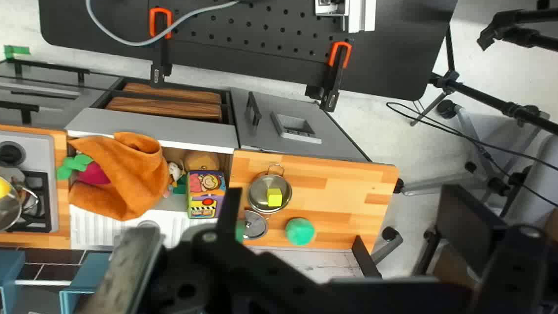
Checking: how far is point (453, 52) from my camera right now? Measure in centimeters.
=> 138.2cm
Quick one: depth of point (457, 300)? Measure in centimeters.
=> 9.1cm
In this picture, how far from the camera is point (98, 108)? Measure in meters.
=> 0.870m
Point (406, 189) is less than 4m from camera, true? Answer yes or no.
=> yes
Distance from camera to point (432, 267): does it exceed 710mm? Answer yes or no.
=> yes
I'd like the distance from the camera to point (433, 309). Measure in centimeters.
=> 8.8cm
